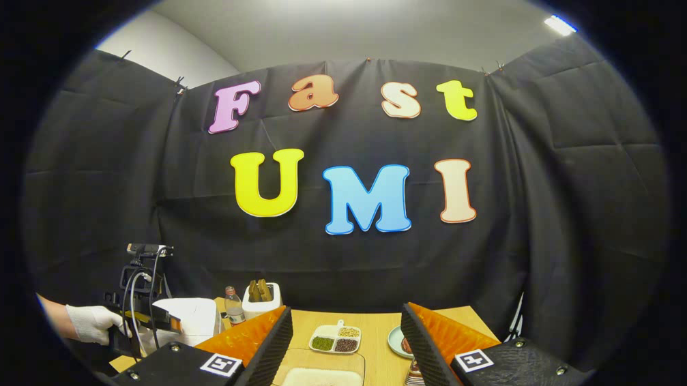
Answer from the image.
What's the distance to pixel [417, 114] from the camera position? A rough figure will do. 92 centimetres
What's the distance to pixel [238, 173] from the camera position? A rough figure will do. 87 centimetres
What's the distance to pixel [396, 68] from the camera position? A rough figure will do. 97 centimetres
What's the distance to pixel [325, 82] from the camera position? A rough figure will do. 95 centimetres
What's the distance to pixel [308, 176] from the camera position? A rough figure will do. 87 centimetres
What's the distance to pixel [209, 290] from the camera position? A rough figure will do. 84 centimetres
